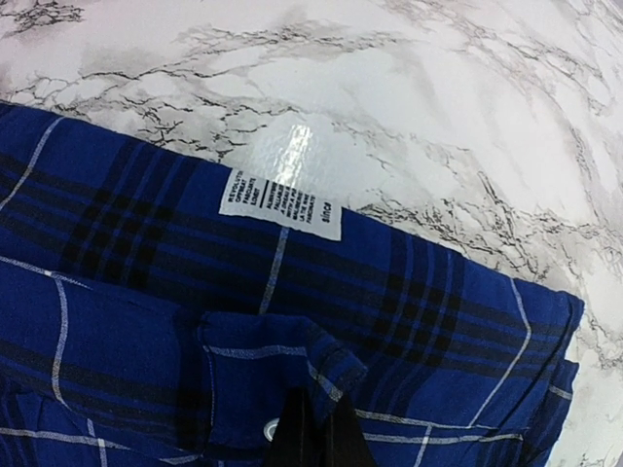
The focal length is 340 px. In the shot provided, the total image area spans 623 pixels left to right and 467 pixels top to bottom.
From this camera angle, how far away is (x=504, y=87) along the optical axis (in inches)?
6.82

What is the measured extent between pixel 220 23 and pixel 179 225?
0.116 metres

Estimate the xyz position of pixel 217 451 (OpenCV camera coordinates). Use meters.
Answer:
(-0.034, 0.087, 0.109)

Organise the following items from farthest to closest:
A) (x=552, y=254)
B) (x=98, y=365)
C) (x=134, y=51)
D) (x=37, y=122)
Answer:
(x=552, y=254) > (x=134, y=51) > (x=37, y=122) > (x=98, y=365)

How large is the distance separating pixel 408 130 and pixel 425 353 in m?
0.109

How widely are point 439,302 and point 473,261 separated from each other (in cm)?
3.1

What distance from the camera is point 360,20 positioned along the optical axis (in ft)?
0.540

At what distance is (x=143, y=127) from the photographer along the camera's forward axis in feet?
0.485

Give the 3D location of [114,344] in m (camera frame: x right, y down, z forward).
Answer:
(-0.064, 0.039, 0.096)

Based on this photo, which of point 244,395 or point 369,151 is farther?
point 369,151

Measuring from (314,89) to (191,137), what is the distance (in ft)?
0.215

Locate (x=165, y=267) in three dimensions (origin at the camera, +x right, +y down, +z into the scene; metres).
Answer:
(-0.050, 0.013, 0.115)

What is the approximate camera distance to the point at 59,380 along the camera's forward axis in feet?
0.290

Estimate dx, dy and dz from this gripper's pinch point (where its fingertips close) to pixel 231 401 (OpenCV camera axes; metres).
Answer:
(-0.027, 0.008, 0.012)

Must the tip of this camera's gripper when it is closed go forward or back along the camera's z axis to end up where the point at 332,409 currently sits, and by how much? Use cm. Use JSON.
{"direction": "back", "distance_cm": 1.9}

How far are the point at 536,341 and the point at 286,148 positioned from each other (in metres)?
0.161

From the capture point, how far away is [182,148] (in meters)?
0.150

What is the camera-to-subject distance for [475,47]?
17.3 cm

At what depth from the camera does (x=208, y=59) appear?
0.153 m

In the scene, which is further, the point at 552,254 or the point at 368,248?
the point at 552,254

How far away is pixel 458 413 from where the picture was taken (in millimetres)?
142

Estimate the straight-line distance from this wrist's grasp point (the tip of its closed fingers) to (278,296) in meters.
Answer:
0.042

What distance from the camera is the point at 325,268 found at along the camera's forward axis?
0.127m

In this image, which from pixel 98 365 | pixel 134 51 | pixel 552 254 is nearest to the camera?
pixel 98 365

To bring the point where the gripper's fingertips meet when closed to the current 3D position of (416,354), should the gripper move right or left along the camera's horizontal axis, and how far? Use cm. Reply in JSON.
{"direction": "right", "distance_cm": 4.8}
